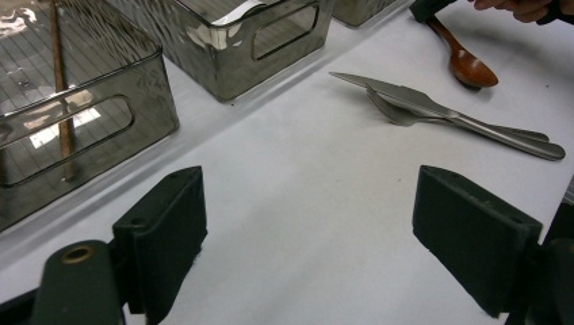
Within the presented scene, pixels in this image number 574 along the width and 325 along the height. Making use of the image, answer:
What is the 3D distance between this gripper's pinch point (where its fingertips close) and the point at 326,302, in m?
0.110

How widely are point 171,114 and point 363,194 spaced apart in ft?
0.537

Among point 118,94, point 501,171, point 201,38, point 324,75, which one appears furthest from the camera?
point 324,75

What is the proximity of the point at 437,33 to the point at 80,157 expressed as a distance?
0.405 m

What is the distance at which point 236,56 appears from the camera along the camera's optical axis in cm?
23.6

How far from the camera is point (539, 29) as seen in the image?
0.408 metres

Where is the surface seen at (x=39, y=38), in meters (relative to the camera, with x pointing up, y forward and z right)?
(0.125, 0.292, -0.248)

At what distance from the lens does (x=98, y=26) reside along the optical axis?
263 millimetres

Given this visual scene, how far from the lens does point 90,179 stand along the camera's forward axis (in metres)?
0.211

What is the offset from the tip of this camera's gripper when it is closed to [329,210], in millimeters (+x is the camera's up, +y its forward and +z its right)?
(-28, 109, 23)

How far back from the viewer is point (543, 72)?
351 mm

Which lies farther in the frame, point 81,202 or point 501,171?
point 501,171

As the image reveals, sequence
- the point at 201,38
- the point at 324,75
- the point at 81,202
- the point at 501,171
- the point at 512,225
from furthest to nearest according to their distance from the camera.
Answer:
the point at 324,75 → the point at 501,171 → the point at 201,38 → the point at 81,202 → the point at 512,225

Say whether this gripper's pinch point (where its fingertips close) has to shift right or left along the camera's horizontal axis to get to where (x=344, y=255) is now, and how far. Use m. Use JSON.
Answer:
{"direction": "right", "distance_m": 0.031}

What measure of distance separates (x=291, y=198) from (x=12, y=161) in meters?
0.207

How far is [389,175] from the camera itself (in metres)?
0.246

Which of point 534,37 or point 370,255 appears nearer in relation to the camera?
point 370,255

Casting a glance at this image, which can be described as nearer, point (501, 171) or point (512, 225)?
point (512, 225)

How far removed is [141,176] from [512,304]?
225 millimetres

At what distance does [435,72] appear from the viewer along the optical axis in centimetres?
32.9

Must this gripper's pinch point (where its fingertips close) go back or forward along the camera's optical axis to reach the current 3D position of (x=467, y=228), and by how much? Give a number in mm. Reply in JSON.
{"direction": "back", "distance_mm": 36}

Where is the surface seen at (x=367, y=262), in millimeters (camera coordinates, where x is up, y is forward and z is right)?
(-69, 203, 56)

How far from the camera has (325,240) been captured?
209 millimetres

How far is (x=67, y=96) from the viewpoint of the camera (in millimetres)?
160

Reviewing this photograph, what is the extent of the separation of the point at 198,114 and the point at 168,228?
204 mm

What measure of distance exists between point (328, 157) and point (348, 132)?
0.120ft

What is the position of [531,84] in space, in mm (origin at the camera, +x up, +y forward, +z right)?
(90, 335, 281)
